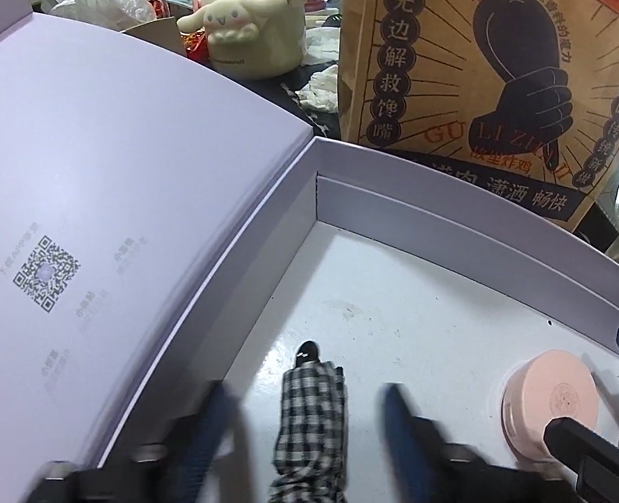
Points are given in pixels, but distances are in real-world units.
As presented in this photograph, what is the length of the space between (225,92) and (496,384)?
177mm

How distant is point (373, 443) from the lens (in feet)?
0.38

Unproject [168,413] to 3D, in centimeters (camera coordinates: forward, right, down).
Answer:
(9.6, -4.9, 5.4)

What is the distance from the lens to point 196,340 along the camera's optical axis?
10.2 cm

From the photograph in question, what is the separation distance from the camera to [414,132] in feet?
0.44

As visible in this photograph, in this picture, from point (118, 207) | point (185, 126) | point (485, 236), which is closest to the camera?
point (118, 207)

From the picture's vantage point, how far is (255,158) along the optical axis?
12.1cm

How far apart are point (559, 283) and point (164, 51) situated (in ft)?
0.71

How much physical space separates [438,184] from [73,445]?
0.16 metres

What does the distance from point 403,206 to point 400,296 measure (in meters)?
0.04

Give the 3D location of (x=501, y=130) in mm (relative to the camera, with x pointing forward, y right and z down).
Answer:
(124, 84, -57)

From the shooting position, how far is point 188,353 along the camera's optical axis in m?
0.10

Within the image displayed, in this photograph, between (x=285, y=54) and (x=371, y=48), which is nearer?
(x=371, y=48)

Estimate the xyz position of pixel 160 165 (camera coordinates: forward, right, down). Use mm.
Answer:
(105, -51, -31)

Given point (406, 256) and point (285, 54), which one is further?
point (285, 54)

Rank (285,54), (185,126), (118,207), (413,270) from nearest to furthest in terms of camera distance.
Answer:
(118,207), (185,126), (413,270), (285,54)

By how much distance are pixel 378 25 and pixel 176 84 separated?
0.08 meters

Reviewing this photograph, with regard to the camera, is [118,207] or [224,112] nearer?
[118,207]

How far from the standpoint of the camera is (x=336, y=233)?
175mm

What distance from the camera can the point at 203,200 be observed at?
0.350 ft

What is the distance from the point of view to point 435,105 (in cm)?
12.3

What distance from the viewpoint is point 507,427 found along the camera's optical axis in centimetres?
11.0

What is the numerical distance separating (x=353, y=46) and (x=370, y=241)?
0.10 metres
